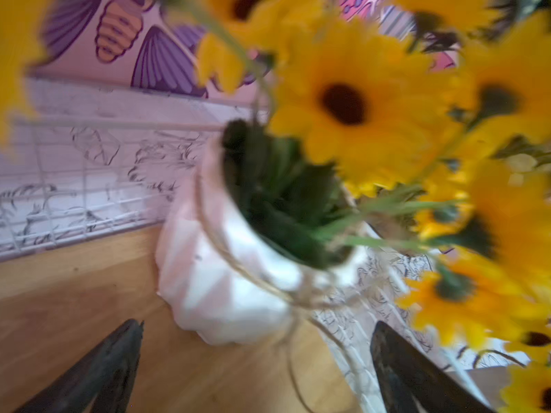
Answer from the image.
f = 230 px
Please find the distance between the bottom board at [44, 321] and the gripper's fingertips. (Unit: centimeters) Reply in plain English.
Distance from the fingertips to the bottom board at [44, 321]: 9.4 cm.
